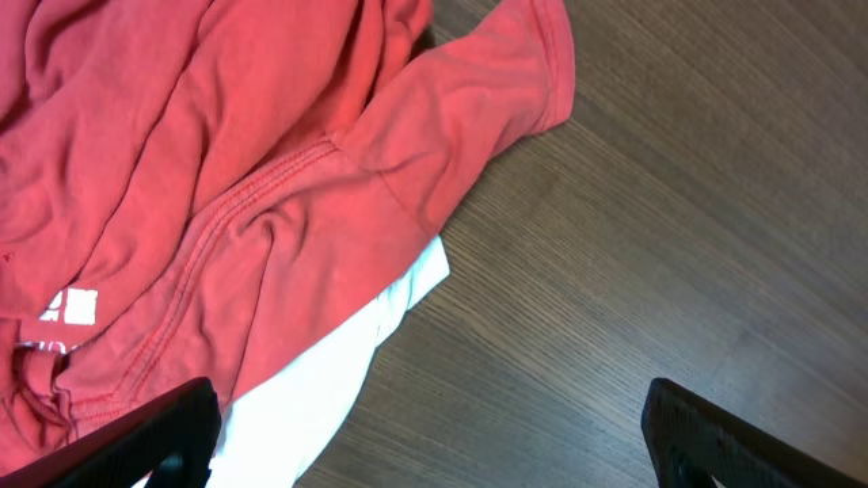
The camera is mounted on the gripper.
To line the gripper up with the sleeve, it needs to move 2.2 centimeters to the right.
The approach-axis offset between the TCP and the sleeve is 14.3 centimeters.
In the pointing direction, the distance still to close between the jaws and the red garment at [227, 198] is 10.0 centimeters.
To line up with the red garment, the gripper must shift left.
